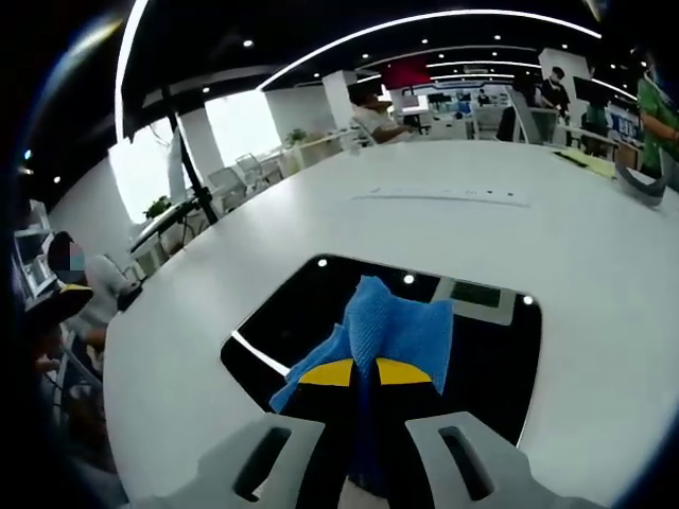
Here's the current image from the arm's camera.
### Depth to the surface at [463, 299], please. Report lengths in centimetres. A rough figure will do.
15 cm, roughly.

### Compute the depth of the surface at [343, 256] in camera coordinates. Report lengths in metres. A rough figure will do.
That's 0.25 m.

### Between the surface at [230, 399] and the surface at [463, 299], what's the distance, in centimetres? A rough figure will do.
About 19 cm apart.

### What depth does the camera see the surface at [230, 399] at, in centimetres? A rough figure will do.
It's roughly 13 cm from the lens.

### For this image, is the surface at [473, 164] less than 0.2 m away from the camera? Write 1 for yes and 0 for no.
0

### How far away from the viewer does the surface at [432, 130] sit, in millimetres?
2115 mm.

